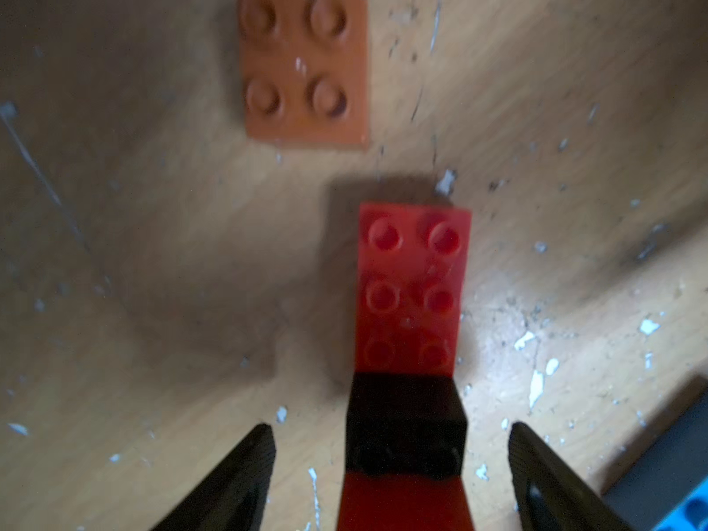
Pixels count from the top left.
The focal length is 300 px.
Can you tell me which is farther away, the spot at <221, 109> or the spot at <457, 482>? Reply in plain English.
The spot at <221, 109> is the more distant one.
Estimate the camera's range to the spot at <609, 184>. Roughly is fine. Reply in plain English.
9 cm from the camera.
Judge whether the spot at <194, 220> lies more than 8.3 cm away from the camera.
Yes.
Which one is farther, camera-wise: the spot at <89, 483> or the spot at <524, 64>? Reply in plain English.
The spot at <89, 483> sits farther back.
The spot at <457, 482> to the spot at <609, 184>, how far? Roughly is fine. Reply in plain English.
approx 10 cm
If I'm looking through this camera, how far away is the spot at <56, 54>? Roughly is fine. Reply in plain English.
Maybe 10 cm.
